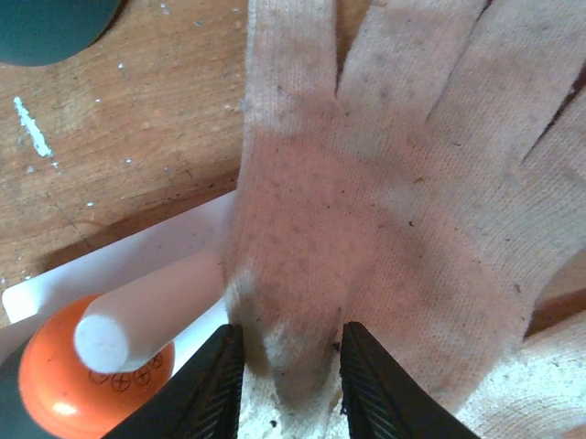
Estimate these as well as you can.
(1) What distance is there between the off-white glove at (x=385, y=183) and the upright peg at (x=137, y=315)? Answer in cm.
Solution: 7.6
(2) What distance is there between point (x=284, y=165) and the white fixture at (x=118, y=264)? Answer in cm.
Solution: 6.9
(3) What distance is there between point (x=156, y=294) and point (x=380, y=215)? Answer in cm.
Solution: 6.7
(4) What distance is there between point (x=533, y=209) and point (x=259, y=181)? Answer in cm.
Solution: 7.8
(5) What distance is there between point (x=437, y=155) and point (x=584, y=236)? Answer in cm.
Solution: 4.7
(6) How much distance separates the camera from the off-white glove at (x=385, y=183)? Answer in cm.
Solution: 10.5
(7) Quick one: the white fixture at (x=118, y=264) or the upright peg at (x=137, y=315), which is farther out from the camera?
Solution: white fixture
